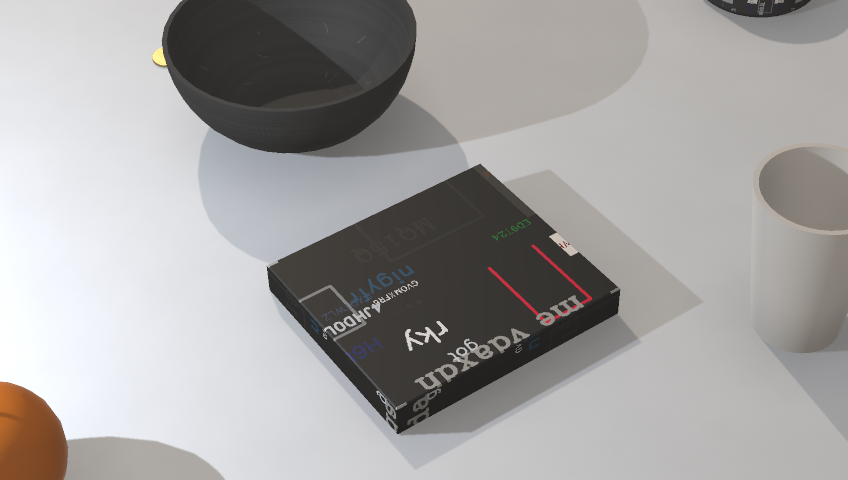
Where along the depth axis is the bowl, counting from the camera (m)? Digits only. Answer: 1.026
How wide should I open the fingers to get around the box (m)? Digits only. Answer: 0.148
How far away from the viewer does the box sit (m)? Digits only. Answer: 0.854
